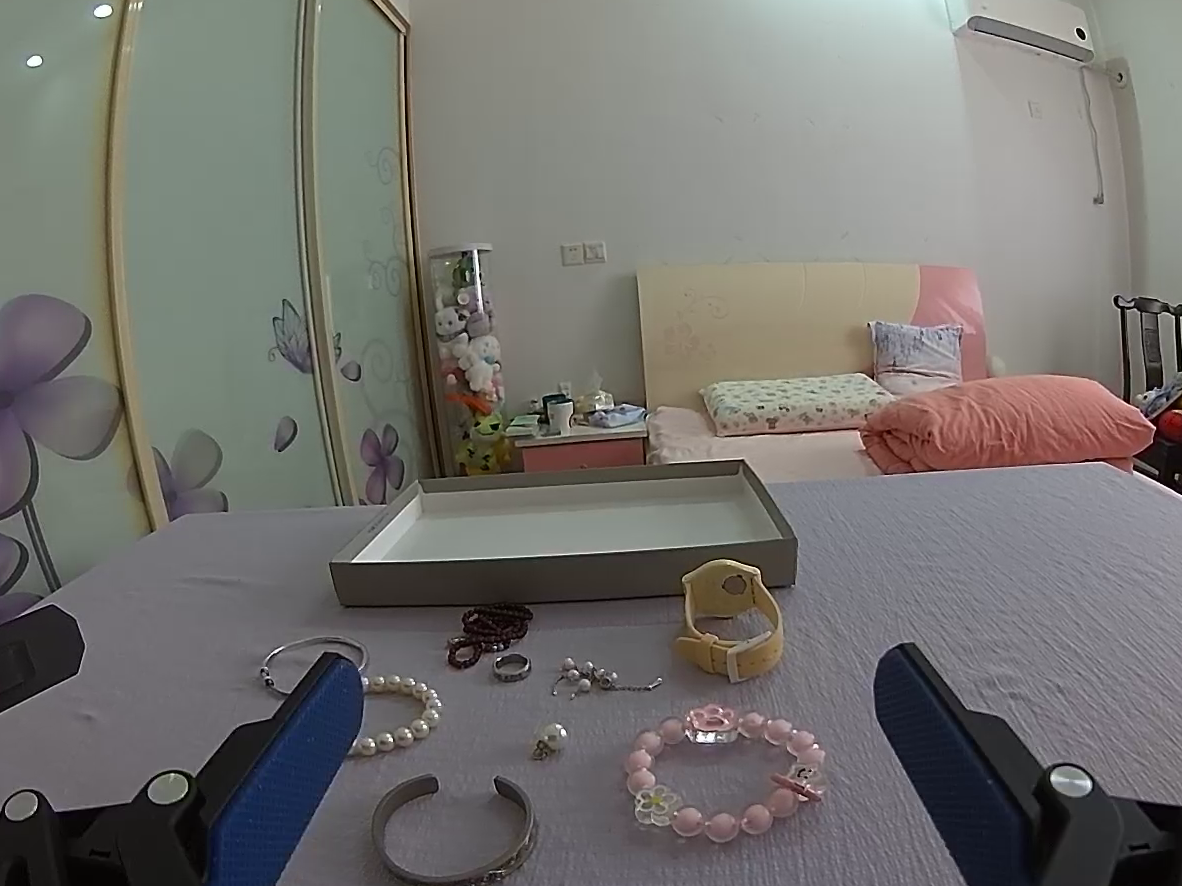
Do you know how wide the yellow watch at (x=723, y=587) is, in inches? Just the number. 2.4
Work out how far the yellow watch at (x=723, y=587) is from the camera's viewpoint. I need it in inches. Just the number. 14.1
